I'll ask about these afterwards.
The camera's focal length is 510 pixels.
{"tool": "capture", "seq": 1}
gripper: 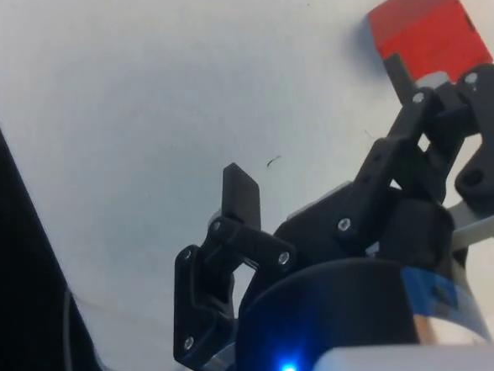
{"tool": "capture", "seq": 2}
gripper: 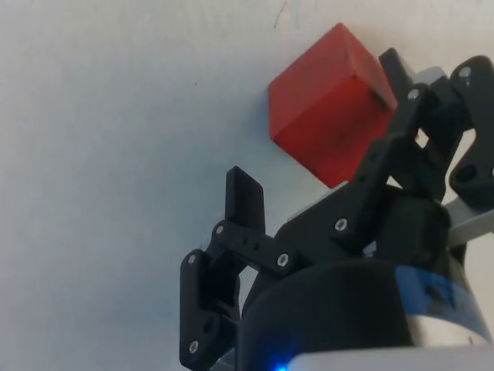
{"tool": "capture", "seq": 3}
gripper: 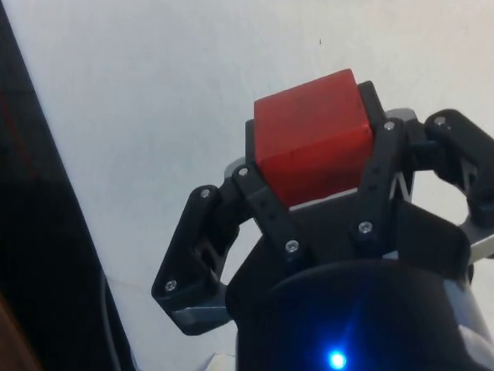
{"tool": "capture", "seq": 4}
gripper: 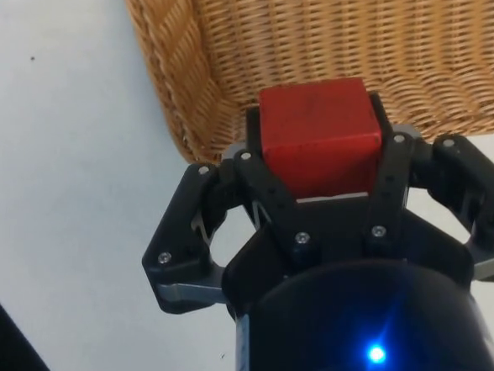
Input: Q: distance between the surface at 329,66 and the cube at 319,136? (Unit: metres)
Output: I'd say 0.219 metres.
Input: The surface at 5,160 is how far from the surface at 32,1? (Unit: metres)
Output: It comes to 0.151 metres.
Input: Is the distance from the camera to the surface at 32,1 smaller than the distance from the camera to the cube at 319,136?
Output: no
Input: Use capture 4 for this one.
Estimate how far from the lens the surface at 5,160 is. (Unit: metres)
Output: It's roughly 0.457 metres from the lens.
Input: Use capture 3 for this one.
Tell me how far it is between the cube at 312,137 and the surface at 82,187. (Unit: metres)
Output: I'd say 0.478 metres.
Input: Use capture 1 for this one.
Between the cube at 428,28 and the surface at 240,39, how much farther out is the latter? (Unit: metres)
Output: 0.069 metres behind.
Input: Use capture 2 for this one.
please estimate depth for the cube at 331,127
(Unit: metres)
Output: Around 0.235 metres.
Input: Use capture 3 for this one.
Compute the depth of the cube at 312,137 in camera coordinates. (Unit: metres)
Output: 0.181 metres, roughly.
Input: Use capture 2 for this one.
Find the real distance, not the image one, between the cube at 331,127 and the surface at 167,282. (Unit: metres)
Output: 0.210 metres
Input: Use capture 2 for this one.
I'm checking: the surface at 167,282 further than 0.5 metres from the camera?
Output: no
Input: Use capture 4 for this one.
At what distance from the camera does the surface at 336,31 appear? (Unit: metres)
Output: Roughly 0.370 metres.
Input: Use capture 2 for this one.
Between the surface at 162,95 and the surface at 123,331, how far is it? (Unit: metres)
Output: My estimate is 0.234 metres.
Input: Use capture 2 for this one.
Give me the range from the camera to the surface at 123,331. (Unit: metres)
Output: It's 0.432 metres away.
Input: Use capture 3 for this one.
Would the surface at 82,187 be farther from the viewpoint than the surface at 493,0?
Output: yes
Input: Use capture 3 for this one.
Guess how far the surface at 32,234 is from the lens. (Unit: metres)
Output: Estimated at 1.587 metres.
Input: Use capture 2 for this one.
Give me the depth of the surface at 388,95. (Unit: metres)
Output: Around 0.238 metres.
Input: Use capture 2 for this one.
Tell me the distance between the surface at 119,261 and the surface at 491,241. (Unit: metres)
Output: About 0.262 metres apart.
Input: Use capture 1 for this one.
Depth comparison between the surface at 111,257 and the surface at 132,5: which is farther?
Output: The surface at 111,257 is more distant.
